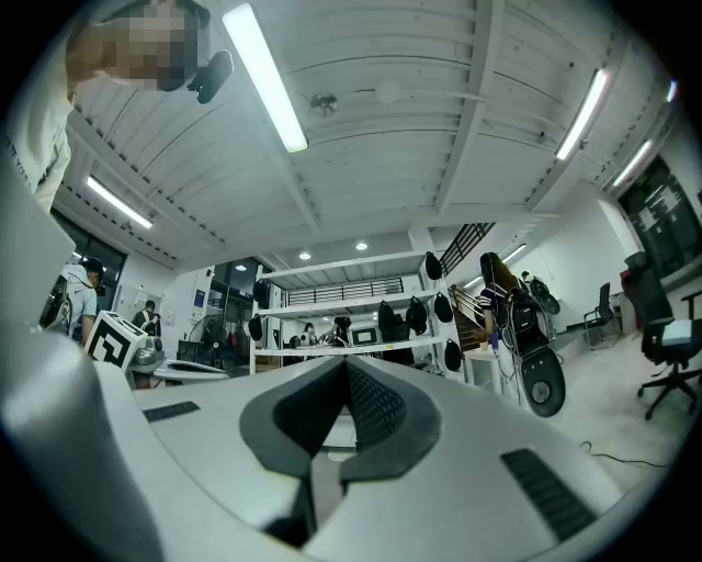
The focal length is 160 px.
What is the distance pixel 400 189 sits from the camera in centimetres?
211.6

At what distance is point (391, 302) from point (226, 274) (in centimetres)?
580.2

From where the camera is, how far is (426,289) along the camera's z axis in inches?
77.37

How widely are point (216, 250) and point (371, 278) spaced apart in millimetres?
3152

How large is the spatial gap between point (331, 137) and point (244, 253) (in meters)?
2.51

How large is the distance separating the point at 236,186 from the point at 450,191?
2797 millimetres

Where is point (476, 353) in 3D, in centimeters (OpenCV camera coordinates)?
(142.3, 86.2, 147.0)

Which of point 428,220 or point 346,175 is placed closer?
point 346,175

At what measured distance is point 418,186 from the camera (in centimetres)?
205.7

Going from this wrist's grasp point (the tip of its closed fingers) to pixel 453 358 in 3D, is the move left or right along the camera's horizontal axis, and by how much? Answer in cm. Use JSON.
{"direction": "right", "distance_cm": 86.8}

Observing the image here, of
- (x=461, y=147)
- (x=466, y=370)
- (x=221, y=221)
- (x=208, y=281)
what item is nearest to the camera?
(x=461, y=147)

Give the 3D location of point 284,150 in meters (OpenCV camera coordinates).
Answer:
(-0.667, -1.317, 1.436)

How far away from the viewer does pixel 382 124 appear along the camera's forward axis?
4.252ft

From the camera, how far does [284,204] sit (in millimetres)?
2173

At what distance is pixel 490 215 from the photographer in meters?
2.28

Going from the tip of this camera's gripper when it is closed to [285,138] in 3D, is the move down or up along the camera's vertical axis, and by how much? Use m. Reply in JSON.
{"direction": "up", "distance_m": 1.180}

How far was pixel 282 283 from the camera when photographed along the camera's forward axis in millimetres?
2131

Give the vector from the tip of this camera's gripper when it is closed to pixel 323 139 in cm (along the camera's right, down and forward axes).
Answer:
(-25.3, -146.5, 131.8)

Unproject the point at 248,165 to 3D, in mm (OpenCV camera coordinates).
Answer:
(-1137, -1267, 1515)

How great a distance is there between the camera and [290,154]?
4.973 ft

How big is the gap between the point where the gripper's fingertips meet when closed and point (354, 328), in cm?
158.5

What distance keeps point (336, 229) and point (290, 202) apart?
816mm

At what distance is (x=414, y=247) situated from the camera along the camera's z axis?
2280mm

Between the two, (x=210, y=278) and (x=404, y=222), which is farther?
(x=210, y=278)

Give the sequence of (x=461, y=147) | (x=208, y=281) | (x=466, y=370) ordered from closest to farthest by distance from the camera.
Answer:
(x=461, y=147)
(x=466, y=370)
(x=208, y=281)

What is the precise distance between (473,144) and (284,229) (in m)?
3.00

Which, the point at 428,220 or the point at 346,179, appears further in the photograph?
the point at 428,220
